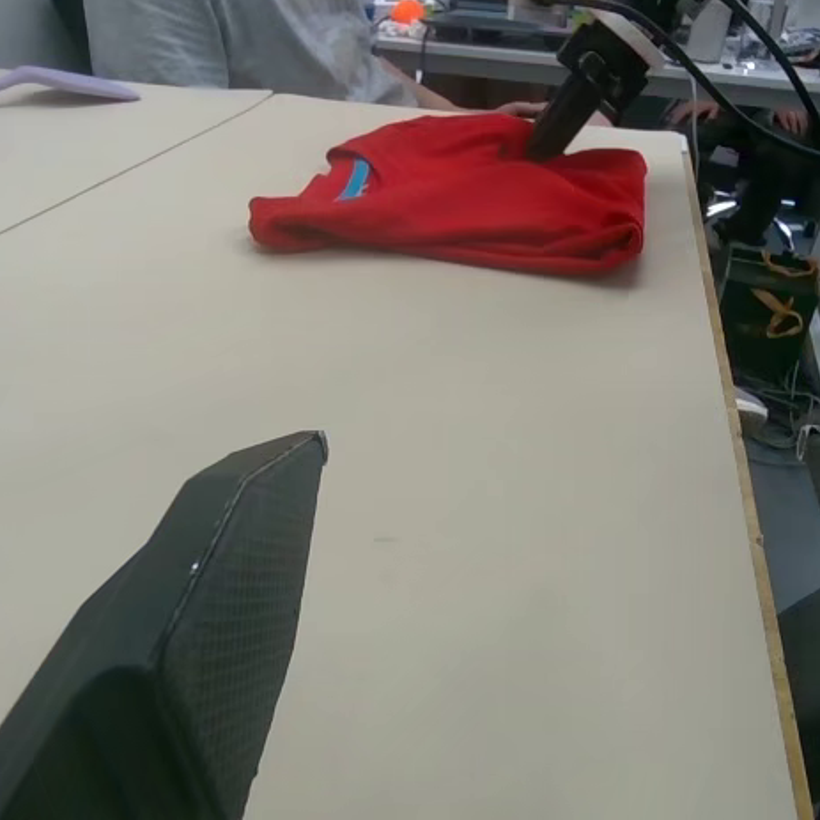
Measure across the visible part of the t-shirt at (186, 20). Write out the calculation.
True span ≈ 32.3 cm
Opposite edges: (87, 12), (369, 37)
Span in pixels = √((369 - 87)² + (37 - 12)²) = 283 px
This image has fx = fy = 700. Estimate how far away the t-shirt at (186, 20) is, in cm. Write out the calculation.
Depth = focal length · true span / span in pixels = 700 · 32.3 / 283 = 79.9 cm
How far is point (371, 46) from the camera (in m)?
0.899
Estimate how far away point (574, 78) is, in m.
0.446
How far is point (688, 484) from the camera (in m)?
0.235
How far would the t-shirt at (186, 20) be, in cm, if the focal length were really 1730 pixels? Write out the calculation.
Depth = focal length · true span / span in pixels = 1730 · 32.3 / 283 = 197.5 cm
